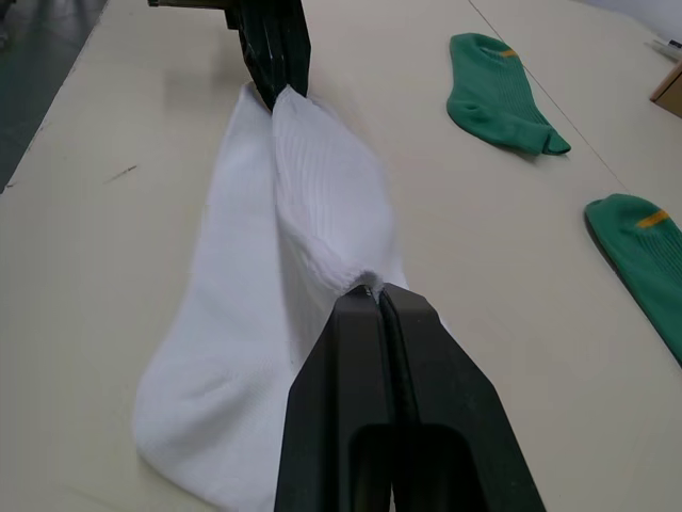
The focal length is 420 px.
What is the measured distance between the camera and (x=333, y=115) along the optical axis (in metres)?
0.264

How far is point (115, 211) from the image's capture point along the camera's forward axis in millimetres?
175

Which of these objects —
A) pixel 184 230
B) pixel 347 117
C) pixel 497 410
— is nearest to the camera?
pixel 497 410

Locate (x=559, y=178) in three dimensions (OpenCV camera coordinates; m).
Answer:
(0.157, -0.055, 0.294)

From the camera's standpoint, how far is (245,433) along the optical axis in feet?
0.407

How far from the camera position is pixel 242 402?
128 mm

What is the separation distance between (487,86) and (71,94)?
30.4cm

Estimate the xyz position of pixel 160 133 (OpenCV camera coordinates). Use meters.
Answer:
(-0.092, -0.062, 0.211)

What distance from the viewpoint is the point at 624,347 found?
0.677 ft

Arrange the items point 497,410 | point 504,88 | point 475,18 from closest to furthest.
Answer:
1. point 497,410
2. point 504,88
3. point 475,18

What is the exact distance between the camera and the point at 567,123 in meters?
0.355

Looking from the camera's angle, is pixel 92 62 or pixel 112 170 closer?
pixel 112 170

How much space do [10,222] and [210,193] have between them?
77 mm

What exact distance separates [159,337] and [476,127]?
0.257 meters

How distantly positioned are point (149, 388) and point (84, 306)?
0.041 meters

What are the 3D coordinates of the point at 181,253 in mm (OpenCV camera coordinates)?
(-65, -1, 170)

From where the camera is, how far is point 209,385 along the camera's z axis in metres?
0.129

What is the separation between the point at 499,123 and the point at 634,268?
137 millimetres

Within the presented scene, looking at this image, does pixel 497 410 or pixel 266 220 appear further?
pixel 266 220

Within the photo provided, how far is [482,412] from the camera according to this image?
6.0 cm

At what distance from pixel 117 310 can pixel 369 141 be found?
0.562 ft

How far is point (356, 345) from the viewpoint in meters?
0.068
